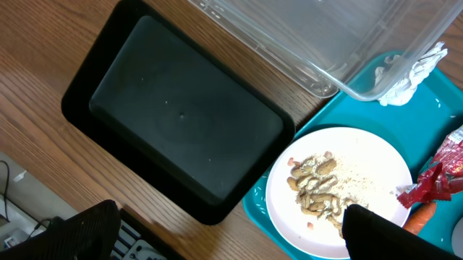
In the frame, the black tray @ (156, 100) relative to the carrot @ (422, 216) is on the left.
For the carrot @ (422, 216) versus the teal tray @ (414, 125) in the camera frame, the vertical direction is down.
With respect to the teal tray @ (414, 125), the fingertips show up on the left side of the frame.
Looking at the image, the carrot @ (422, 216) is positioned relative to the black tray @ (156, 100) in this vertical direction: down.
